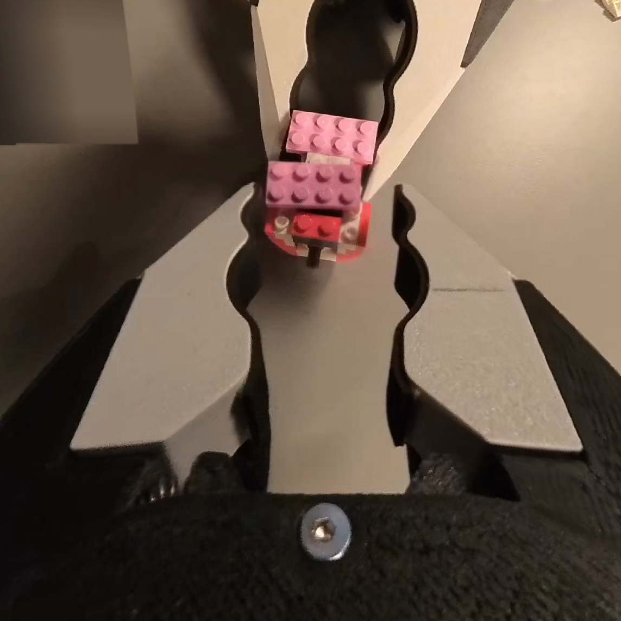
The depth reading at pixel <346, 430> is 180 millimeters.
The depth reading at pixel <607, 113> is 191 millimeters.
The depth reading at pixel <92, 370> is 79 millimeters.
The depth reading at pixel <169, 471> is 71 millimeters.
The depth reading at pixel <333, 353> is 182 millimeters.
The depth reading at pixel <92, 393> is 76 millimeters.
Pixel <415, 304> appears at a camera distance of 99 millimeters.
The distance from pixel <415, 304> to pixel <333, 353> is 86 millimeters.
